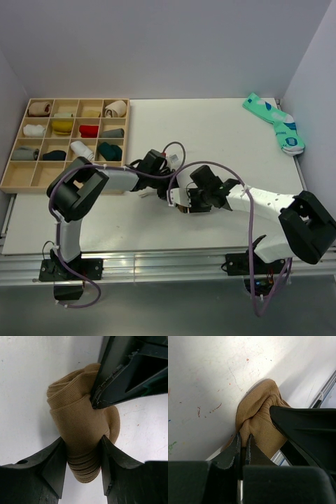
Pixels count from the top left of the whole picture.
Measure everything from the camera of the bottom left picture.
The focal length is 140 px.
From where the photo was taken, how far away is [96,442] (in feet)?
0.416

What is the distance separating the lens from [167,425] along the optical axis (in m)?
0.189

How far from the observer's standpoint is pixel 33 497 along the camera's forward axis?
2.51 inches

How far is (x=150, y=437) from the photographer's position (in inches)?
7.50

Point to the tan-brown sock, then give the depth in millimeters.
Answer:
[80,427], 116 millimeters

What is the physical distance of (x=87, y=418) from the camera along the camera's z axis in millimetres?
117

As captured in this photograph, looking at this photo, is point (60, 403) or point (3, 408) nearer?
point (60, 403)

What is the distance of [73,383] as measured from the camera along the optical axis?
0.106 meters

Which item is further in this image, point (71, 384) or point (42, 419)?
point (42, 419)

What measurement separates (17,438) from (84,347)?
0.111 metres

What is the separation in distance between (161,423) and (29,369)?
174 millimetres

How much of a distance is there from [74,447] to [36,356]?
0.278 ft

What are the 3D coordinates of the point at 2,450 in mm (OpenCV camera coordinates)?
(-85, 32, 145)

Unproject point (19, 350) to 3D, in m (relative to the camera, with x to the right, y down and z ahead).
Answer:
(-0.053, -0.057, 0.112)

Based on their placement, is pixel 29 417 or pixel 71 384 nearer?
pixel 71 384

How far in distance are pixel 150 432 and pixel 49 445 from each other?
0.142m

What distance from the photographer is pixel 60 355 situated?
12.1 centimetres

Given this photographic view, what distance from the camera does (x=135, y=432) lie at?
18.0cm
